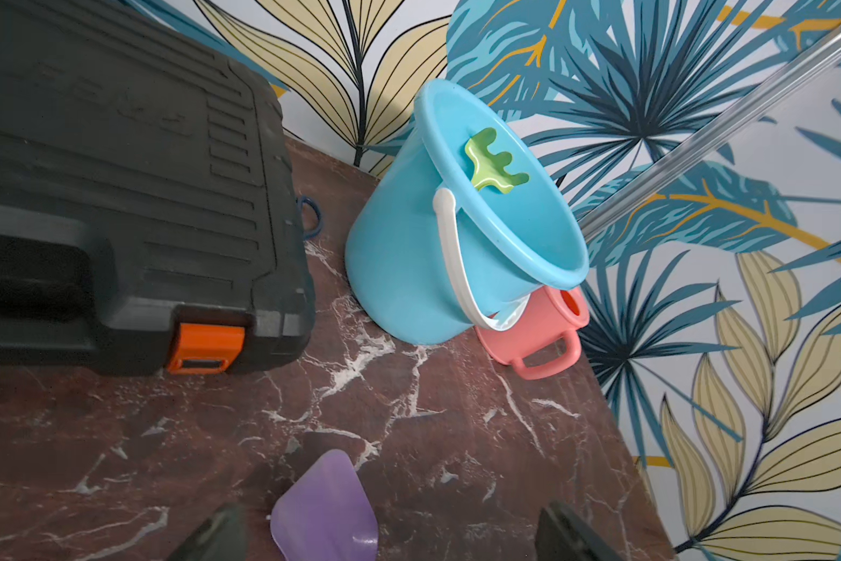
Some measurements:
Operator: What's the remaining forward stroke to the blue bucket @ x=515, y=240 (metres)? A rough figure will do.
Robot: 0.19 metres
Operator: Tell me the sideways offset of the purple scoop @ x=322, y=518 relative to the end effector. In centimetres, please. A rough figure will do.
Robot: left: 5 centimetres
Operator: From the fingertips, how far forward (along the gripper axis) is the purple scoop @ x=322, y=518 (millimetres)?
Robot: 98 millimetres
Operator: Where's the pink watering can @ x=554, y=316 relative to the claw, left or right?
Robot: right
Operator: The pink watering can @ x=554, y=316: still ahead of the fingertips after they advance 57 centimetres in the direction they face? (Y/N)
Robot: N
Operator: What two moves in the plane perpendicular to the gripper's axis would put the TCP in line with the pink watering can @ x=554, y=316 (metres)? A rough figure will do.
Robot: right: 0.20 metres, then down: 0.12 metres
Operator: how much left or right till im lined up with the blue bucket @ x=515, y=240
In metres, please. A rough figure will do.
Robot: right: 0.09 metres
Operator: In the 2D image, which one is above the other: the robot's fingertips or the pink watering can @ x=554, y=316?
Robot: the pink watering can @ x=554, y=316
